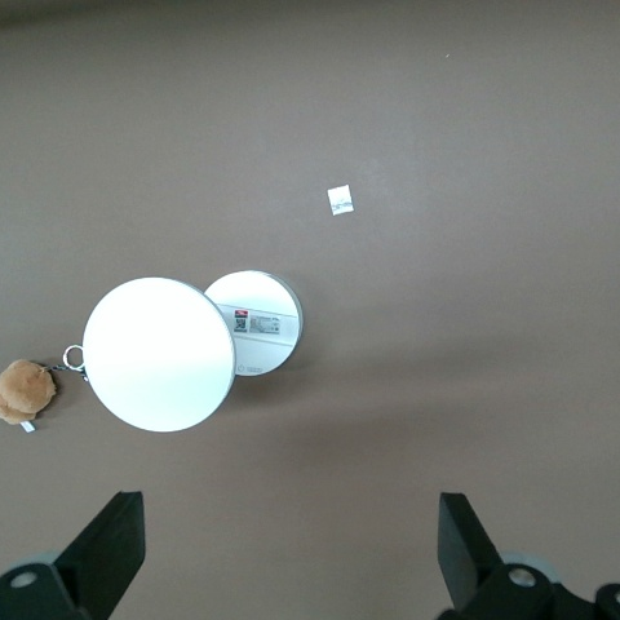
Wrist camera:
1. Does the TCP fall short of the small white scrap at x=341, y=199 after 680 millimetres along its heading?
No
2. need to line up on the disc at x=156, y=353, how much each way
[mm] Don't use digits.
Left by one hundred fourteen millimetres; up by sixteen millimetres
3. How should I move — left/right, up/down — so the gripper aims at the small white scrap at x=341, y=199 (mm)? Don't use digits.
Right by twenty-nine millimetres; up by one hundred fifty-eight millimetres
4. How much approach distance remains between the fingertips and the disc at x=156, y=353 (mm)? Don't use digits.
Two hundred seven millimetres
